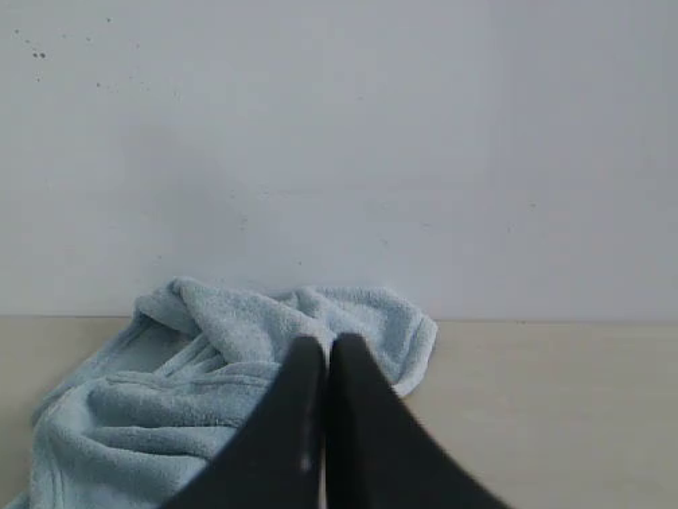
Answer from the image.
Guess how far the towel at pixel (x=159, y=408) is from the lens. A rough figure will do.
0.56 m.
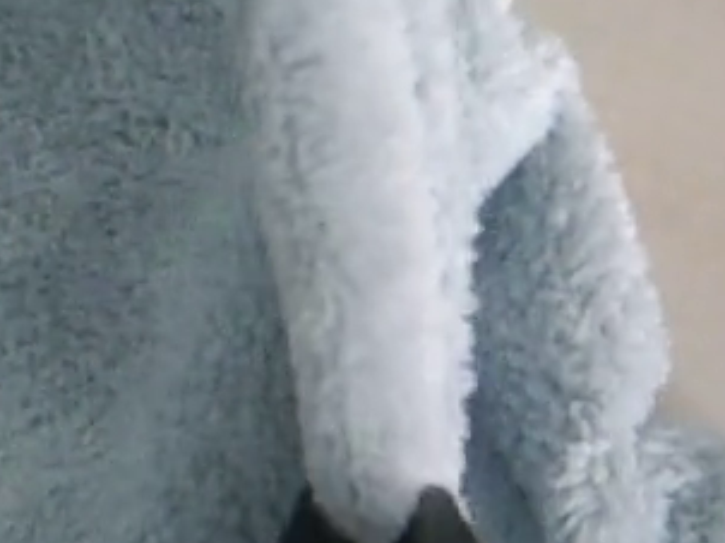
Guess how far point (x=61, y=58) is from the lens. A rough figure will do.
0.17 m.
